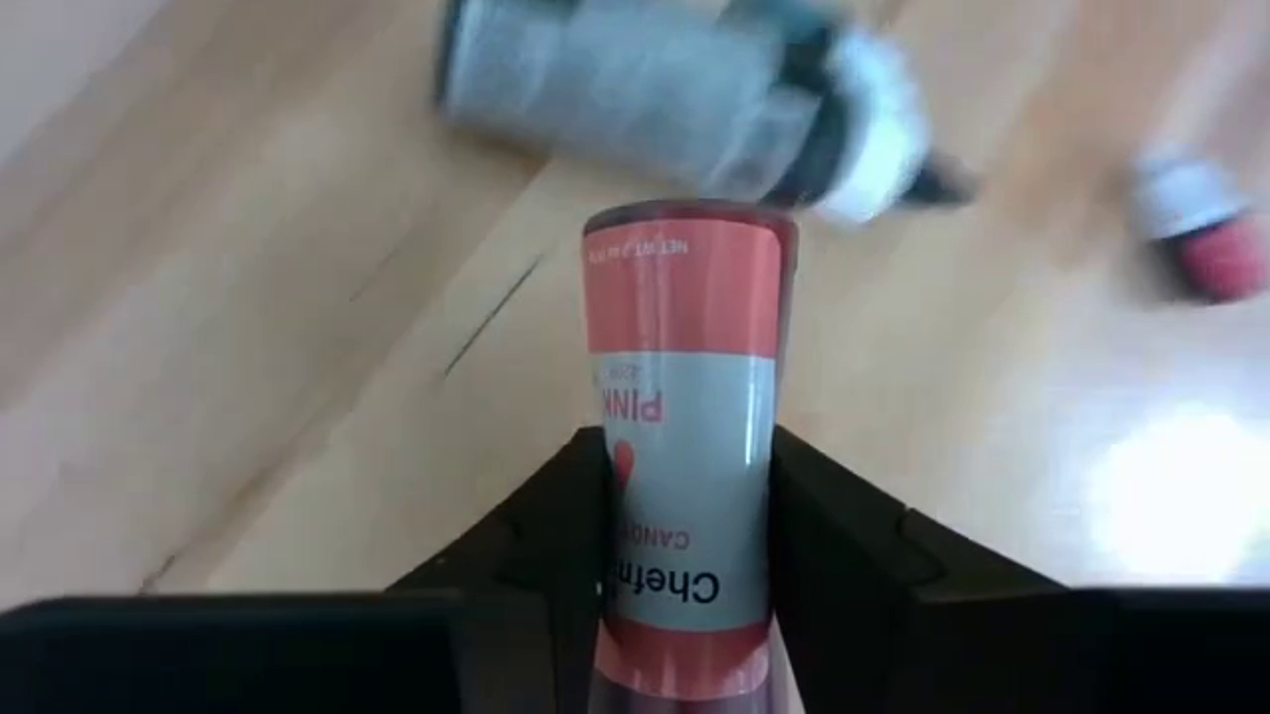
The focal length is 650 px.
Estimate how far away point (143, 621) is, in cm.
3.4
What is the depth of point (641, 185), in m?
0.146
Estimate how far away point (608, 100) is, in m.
0.113
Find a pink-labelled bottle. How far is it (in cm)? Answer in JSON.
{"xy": [685, 258], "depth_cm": 8.7}
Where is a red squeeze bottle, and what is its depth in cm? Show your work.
Location: (1193, 217)
Opposite edges: (1145, 156), (1255, 294)
Apparent size = sqrt((1255 - 1145)^2 + (294 - 156)^2) = 176 px
Real size ≈ 4.8 cm
Distance = focal length * real size / apparent size = 650 * 4.8 / 176 = 17.7 cm
